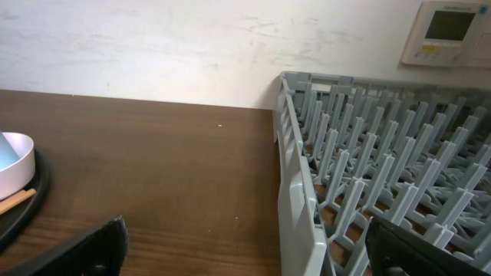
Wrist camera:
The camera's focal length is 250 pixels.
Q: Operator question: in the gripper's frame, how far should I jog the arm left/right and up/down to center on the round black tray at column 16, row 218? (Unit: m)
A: left: 0.268 metres, down: 0.136 metres
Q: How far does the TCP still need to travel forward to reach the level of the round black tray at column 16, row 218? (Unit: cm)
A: 15.1 centimetres
